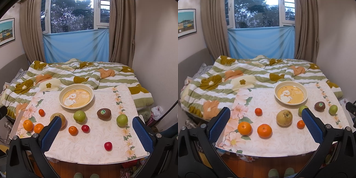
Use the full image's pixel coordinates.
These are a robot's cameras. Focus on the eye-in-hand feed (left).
1. The surface at (105, 78) or the floral-cloth table at pixel (91, 149), farther from camera?
the surface at (105, 78)
2. Which one is deeper in the image, the plastic bag at pixel (156, 110) or the kiwi at pixel (103, 113)?
the plastic bag
3. What is the distance between the camera and the cream duck-print bowl at pixel (76, 96)?
49.1 centimeters
